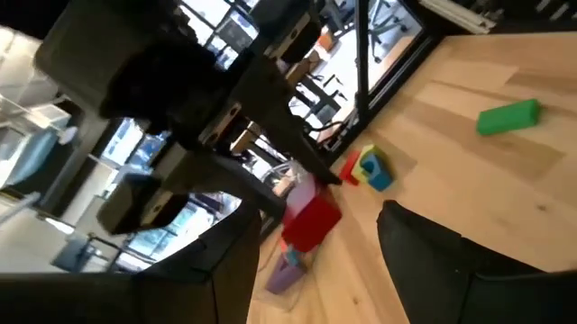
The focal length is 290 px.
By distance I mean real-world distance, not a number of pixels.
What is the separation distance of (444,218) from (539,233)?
9.7 centimetres

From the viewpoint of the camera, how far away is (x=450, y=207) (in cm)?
34.7

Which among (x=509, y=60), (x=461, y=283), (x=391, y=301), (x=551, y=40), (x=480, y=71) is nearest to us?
(x=461, y=283)

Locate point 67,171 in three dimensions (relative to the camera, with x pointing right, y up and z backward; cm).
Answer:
(-317.6, -9.3, -409.3)

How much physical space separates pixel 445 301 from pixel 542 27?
1.611ft

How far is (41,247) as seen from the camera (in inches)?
141.63

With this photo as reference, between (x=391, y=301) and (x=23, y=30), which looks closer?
(x=23, y=30)

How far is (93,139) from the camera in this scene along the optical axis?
4093 mm

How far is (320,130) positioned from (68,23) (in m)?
0.612

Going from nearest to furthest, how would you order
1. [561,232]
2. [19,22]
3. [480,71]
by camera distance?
1. [19,22]
2. [561,232]
3. [480,71]

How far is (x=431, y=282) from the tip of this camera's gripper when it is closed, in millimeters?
46

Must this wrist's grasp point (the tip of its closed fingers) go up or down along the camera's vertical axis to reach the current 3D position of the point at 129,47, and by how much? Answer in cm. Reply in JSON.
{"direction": "up", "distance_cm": 6.8}

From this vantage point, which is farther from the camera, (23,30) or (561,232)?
(561,232)

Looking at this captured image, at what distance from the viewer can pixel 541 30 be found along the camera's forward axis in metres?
0.388

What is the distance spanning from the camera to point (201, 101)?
170 millimetres

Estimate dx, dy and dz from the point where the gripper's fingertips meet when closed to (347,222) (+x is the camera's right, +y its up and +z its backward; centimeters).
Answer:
(8.5, -7.9, -38.3)

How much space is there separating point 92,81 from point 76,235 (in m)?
4.137

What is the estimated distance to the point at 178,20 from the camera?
0.140 metres

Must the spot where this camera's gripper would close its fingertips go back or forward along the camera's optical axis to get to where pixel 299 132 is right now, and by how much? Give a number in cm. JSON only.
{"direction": "forward", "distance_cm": 6.1}

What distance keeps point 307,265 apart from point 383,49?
9.742 ft

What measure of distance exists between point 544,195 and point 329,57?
10.786 ft

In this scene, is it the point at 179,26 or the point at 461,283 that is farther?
the point at 179,26

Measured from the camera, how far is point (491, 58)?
43.5 centimetres

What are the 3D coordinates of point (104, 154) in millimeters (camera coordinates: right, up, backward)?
(-2633, 148, -4075)

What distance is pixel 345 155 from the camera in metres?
0.634

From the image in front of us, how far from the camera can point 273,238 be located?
67.9 centimetres

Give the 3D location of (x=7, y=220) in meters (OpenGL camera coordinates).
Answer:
(-3.541, -0.702, -3.610)
